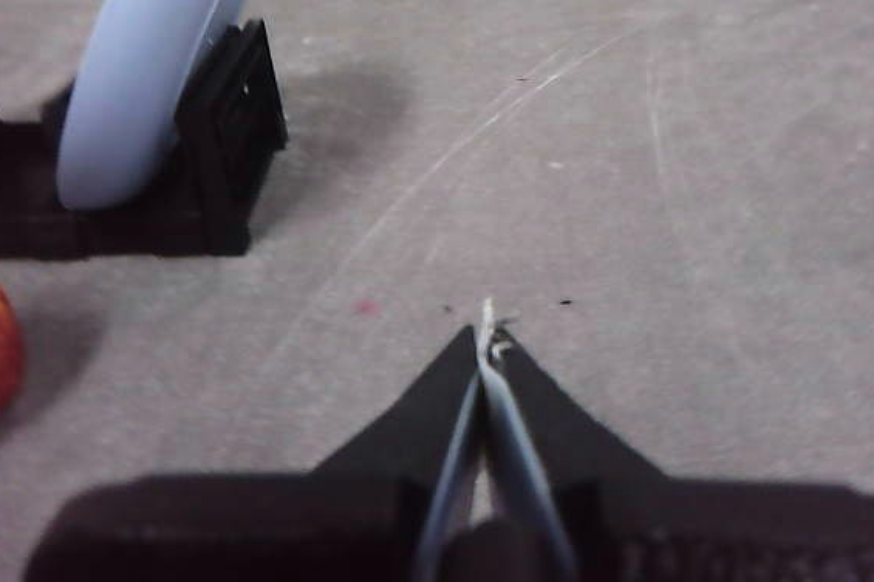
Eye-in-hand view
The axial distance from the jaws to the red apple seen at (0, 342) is 10.1 cm.
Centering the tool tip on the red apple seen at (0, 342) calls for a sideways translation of 17.3 cm to the left.
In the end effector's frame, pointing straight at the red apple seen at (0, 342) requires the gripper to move down.
